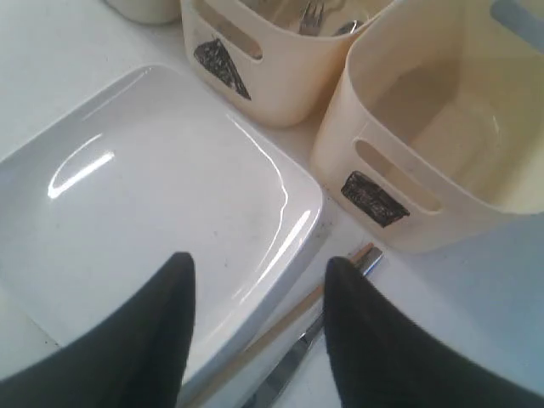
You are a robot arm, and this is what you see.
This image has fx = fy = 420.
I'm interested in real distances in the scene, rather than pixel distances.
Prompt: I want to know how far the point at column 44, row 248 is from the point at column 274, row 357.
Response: About 20 cm

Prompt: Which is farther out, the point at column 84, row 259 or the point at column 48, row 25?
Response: The point at column 48, row 25

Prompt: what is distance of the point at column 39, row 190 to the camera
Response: About 35 cm

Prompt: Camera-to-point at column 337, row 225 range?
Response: About 39 cm

